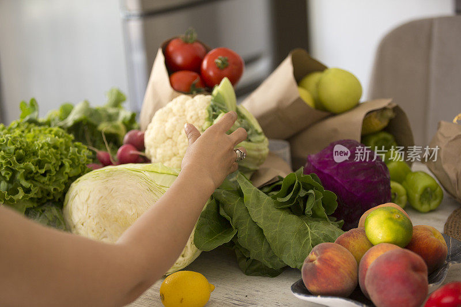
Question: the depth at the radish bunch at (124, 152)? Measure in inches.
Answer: From the lens, the radish bunch at (124, 152) is about 48.9in away.

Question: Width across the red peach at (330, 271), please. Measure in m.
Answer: The physical width of the red peach at (330, 271) comes out to 0.073m.

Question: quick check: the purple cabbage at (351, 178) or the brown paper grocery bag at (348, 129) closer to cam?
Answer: Looking at the purple cabbage at (351, 178) and the brown paper grocery bag at (348, 129), what sits nearer the lens is the purple cabbage.

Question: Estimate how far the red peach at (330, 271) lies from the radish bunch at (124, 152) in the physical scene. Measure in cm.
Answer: In the real scene, the radish bunch at (124, 152) and the red peach at (330, 271) are separated by 50.7cm, point to point.

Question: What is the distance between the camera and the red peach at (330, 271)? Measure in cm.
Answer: In this image, the depth of the red peach at (330, 271) is roughly 88.3cm.

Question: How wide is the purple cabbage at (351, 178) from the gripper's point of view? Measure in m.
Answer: The width of the purple cabbage at (351, 178) is 0.123m.

